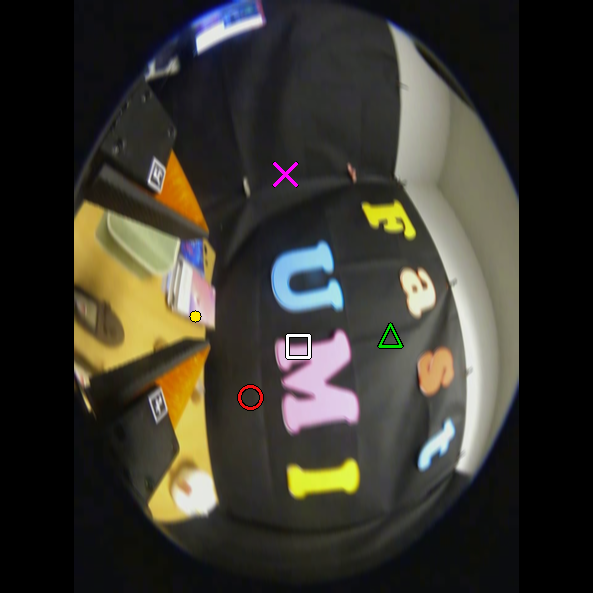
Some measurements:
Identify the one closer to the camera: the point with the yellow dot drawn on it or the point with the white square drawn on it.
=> point with the yellow dot drawn on it
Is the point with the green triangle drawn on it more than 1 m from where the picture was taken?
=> nope
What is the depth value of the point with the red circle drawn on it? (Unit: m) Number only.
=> 0.698
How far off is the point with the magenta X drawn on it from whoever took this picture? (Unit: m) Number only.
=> 1.063
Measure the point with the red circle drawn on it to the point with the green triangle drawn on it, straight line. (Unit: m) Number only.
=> 0.696
